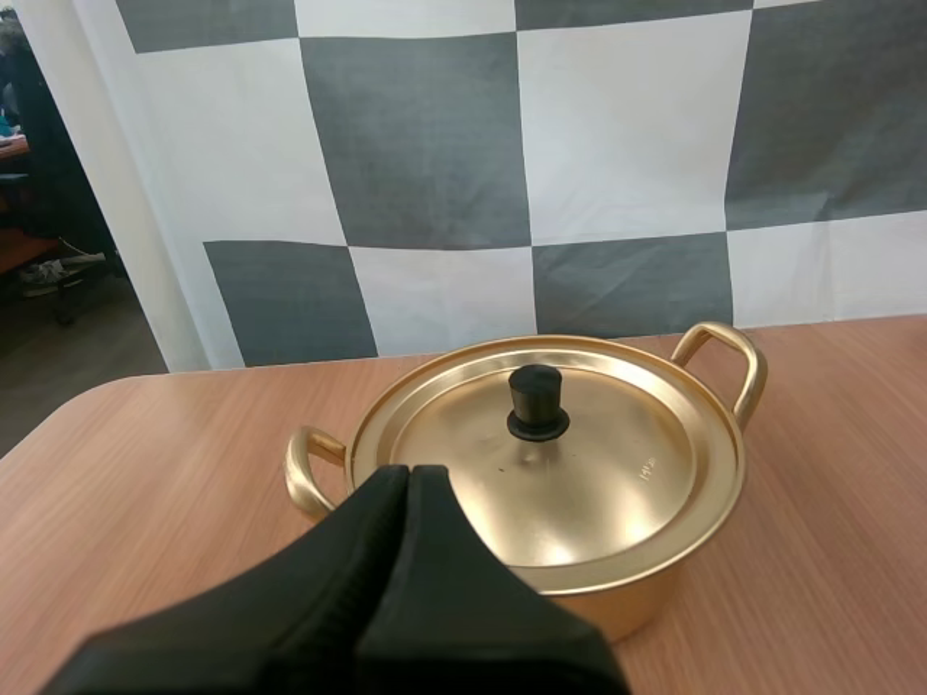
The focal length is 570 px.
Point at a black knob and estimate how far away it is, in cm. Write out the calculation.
Location: (535, 403)
Edges: (538, 364), (538, 440)
Span in the image = 440 − 364 = 76 px
Physical span ≈ 3.3 cm
Depth = focal length × physical span / span in the image = 570 × 3.3 / 76 = 24.8 cm
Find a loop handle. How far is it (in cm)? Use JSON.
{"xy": [724, 361], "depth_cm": 41.2}
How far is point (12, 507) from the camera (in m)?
0.35
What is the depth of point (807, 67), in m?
0.38
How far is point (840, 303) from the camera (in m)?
0.45
